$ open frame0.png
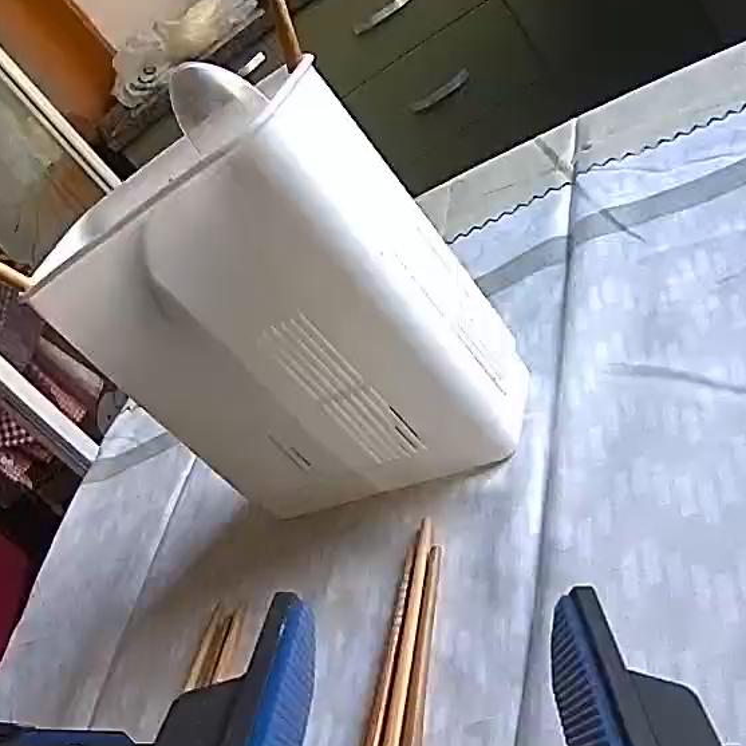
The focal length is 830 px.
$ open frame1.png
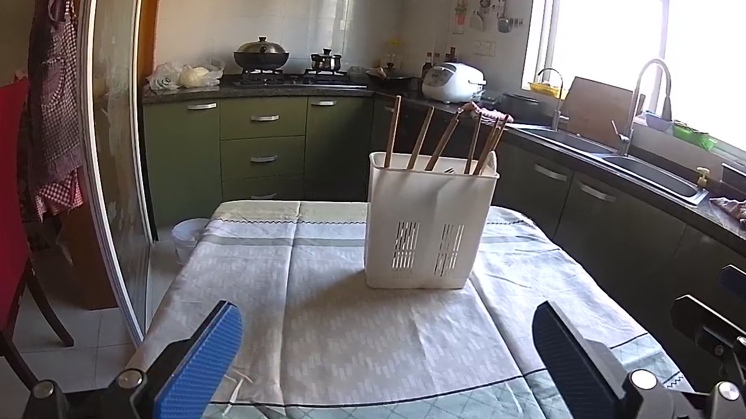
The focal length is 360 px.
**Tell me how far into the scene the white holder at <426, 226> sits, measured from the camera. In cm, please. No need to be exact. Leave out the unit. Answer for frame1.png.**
40

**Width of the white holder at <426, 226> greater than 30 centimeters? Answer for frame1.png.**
no

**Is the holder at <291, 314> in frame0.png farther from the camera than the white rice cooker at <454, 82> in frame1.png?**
no

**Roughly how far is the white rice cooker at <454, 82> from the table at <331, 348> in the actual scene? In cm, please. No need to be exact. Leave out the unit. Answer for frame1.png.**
160

